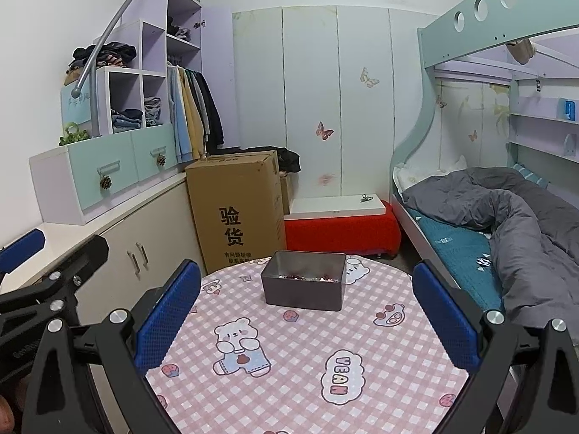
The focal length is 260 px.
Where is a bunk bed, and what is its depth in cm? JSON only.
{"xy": [519, 217], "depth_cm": 80.9}
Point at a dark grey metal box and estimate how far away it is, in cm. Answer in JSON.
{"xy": [304, 285], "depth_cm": 43.0}
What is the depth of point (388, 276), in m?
0.512
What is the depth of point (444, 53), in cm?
130.8
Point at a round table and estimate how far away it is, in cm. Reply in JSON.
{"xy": [306, 379], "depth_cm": 29.6}
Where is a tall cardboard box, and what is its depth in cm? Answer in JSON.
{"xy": [238, 209], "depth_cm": 130.6}
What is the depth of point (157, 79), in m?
1.234
